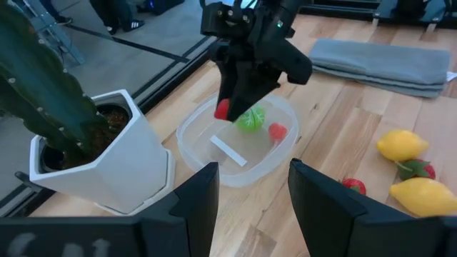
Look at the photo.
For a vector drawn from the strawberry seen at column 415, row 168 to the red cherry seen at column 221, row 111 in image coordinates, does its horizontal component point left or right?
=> left
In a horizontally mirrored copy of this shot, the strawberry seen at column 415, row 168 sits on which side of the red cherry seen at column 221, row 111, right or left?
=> left
